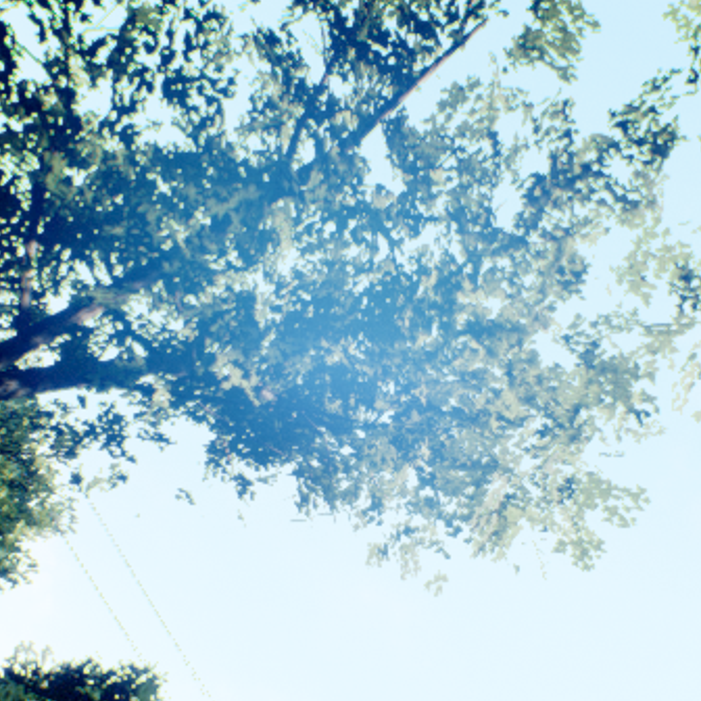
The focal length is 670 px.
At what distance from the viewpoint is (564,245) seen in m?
10.8

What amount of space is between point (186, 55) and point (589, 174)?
19.1 ft

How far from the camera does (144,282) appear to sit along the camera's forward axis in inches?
405

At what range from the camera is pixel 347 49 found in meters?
9.66

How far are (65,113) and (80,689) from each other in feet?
265

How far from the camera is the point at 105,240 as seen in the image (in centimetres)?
968

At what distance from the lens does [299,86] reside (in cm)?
1020

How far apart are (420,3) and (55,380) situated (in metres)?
7.41

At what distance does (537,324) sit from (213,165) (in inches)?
165

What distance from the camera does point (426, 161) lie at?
35.8ft

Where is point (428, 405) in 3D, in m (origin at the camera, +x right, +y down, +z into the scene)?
(1.40, 1.04, 11.51)

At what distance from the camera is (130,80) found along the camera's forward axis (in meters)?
8.41

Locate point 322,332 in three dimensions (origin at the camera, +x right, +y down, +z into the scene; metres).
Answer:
(-0.50, -0.23, 13.49)

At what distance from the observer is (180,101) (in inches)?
358

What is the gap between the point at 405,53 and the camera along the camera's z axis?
911 cm

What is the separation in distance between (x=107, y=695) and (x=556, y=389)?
255 feet

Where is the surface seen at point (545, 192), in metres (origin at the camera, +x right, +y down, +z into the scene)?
(3.13, -2.39, 10.92)
